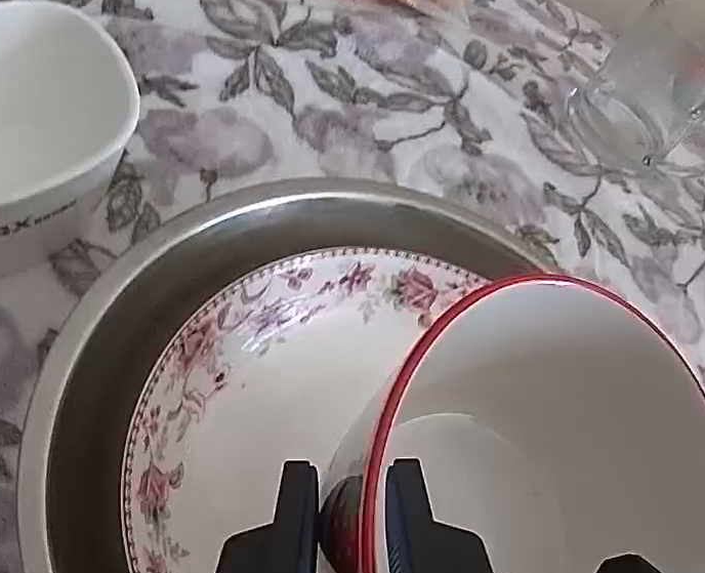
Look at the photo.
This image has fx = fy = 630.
Depth to the surface at (293, 283), please. In mm, please. Answer in JSON.
Answer:
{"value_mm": 208}
What distance separates the surface at (166, 424) from the camera? In mm, please. Answer in JSON.
Answer:
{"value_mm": 169}
what depth is the surface at (530, 41) at
In mm, please. Answer in JSON.
Answer:
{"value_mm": 457}
What's the distance from my viewpoint to the surface at (634, 445)? In mm, please. Answer in JSON.
Answer:
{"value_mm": 154}
Can you tell how far the surface at (180, 244) is from the camera? In mm, please. Answer in JSON.
Answer:
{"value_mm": 193}
Relative to the camera, is the surface at (236, 398) farther off than the surface at (247, 567)? Answer in JSON.
Answer:
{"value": true}
